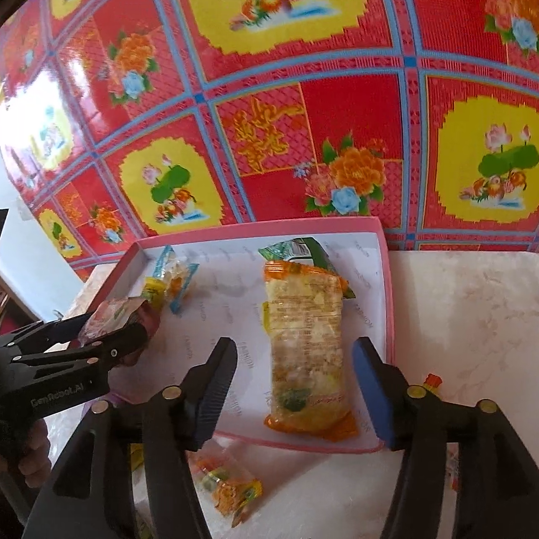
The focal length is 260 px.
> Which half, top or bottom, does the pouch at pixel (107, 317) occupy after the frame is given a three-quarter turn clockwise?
Bottom.
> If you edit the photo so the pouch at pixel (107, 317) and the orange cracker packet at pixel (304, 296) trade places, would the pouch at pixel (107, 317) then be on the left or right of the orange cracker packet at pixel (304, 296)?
Right.
